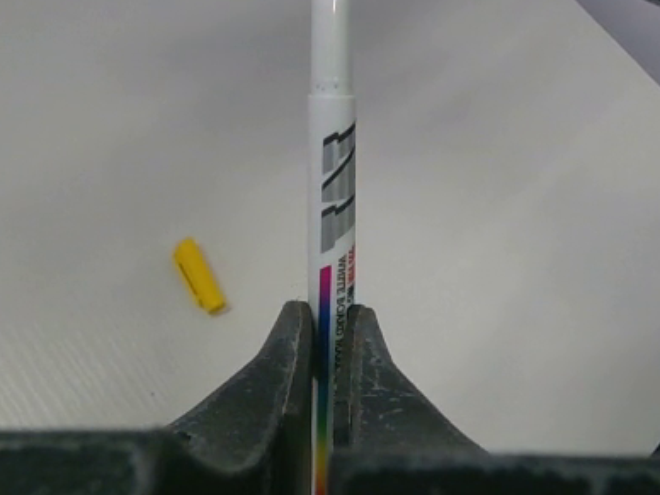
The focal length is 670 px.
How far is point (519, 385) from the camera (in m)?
0.394
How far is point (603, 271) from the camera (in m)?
0.462
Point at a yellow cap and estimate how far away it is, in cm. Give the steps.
Pixel: (198, 274)
Opposite edges: (181, 243), (215, 311)
Size in pixels = √((215 − 181)² + (311 − 243)²) = 76 px
Physical size ≈ 4.1 cm
Distance = focal length × physical size / size in pixels = 670 × 4.1 / 76 = 36.1 cm
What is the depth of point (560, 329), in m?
0.424
